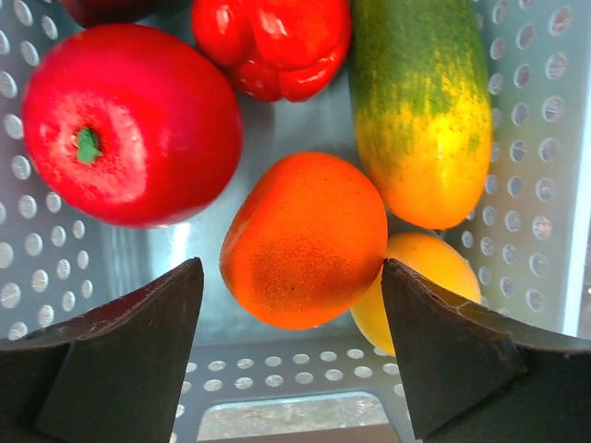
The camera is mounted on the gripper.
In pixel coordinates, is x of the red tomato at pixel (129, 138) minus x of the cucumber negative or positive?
negative
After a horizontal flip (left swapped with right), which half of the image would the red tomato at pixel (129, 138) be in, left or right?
right
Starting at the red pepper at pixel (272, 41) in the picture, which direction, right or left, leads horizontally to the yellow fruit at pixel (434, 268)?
right
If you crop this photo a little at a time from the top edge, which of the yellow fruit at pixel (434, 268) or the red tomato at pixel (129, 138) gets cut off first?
the red tomato
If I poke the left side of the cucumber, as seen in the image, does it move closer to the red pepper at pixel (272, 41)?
no
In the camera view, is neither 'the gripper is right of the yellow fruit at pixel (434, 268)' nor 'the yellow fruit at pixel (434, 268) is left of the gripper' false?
no
